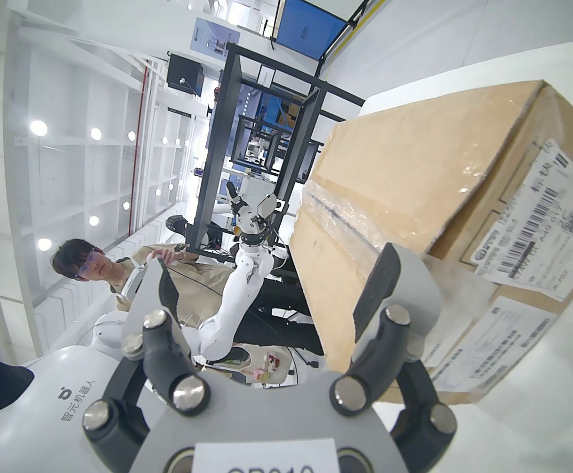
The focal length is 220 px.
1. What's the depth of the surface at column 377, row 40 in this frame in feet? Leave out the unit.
6.2
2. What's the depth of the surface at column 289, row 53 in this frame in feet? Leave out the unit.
10.1
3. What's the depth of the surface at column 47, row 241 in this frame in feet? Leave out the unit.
9.9
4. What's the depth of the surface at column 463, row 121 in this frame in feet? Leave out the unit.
0.4
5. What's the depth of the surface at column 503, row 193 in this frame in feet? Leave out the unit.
0.3
